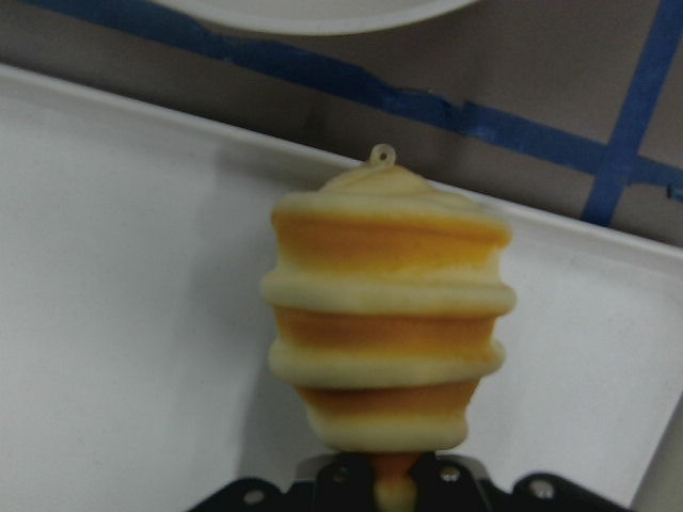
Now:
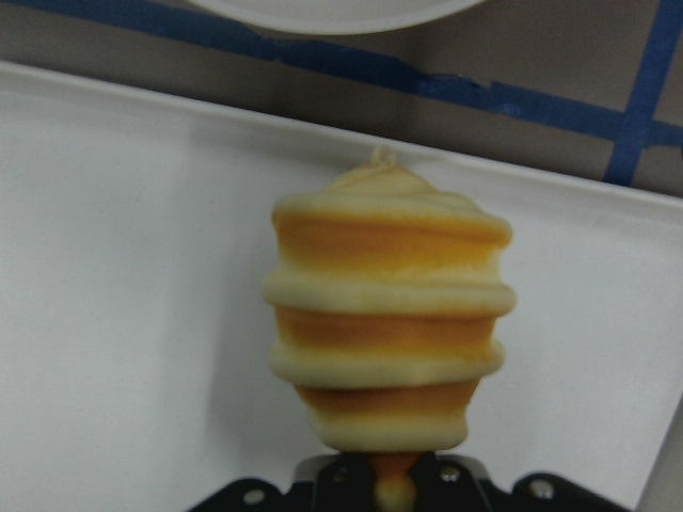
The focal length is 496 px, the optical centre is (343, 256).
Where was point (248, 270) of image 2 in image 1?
[183, 294]
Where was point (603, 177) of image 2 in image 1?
[581, 215]
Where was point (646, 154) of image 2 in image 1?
[628, 191]
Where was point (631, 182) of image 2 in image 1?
[610, 222]
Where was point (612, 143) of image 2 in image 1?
[592, 178]
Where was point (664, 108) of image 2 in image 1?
[650, 143]
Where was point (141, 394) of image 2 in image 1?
[54, 426]
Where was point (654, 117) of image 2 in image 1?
[639, 152]
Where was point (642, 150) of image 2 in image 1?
[625, 188]
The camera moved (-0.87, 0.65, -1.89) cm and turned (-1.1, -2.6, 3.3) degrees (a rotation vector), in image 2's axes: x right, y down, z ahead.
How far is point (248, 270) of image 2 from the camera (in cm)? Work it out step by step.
Same point in image 1: (183, 294)
Lens distortion: small
Without the rotation = (183, 294) rotated by (1.1, 2.6, -3.3) degrees = (210, 292)
Parallax in x = 210 - 248 = -38 px
Pixels from centre = 210 - 343 = -133 px
Depth = (focal length * move right - pixels from centre * move ahead) / parallax = (496 * (-0.87) - (-133) * (-1.89)) / (-38) = (-431.52 - 251.37) / (-38) = -682.89 / (-38) = 18.0 cm
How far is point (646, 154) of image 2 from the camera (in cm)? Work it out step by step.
Same point in image 1: (628, 191)
Lens distortion: small
Without the rotation = (628, 191) rotated by (1.1, 2.6, -3.3) degrees = (655, 162)
Parallax in x = 655 - 646 = 9 px, too small to triangulate
Estimated depth: about 17.0 cm
